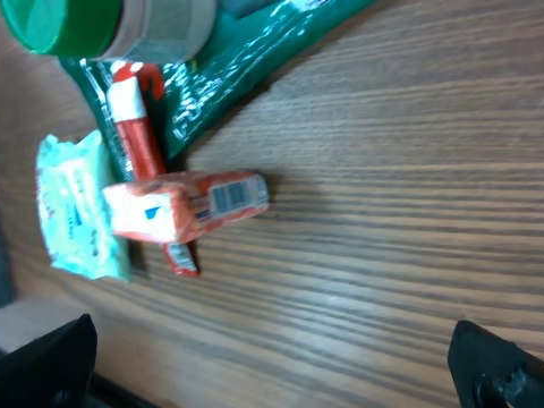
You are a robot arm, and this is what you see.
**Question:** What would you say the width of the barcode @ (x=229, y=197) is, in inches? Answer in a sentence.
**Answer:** I'd estimate 0.6 in.

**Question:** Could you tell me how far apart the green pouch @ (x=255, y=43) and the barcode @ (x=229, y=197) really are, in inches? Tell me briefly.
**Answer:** About 3.1 in, straight-line.

